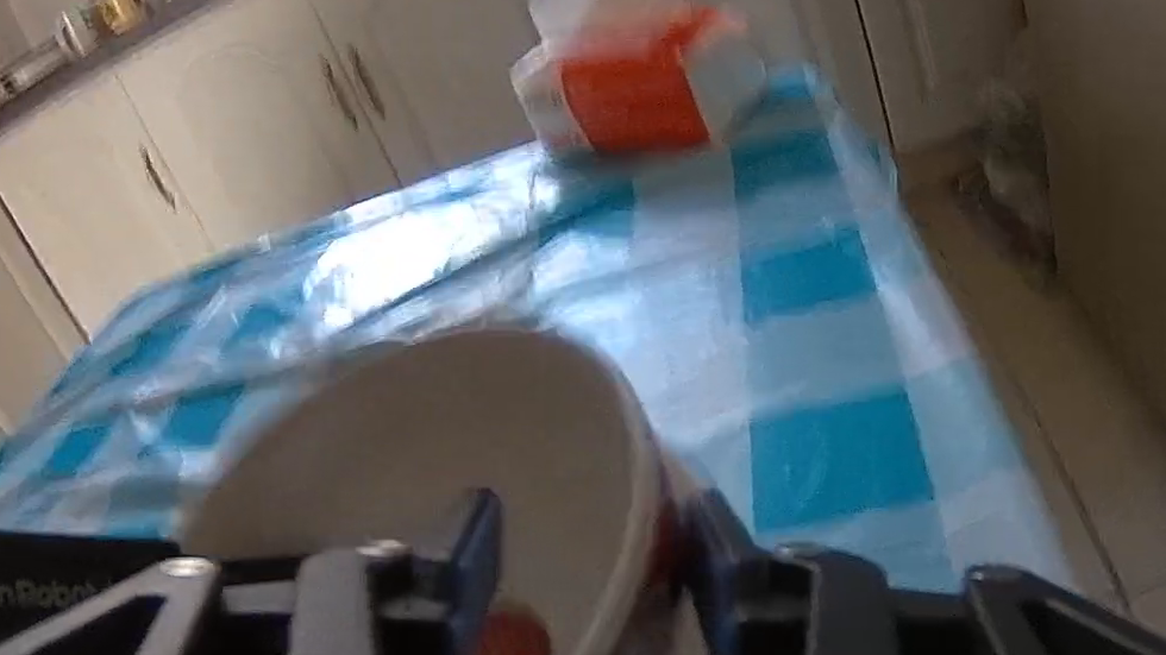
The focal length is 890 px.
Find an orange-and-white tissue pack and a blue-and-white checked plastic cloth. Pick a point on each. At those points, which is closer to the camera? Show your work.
Orange-and-white tissue pack: pixel (633, 68), depth ~ 48.3 cm
Blue-and-white checked plastic cloth: pixel (778, 320), depth ~ 32.8 cm
Depths: 32.8 < 48.3
Answer: blue-and-white checked plastic cloth
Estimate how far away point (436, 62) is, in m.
1.30
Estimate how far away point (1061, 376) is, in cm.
96.3
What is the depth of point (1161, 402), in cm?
81.8
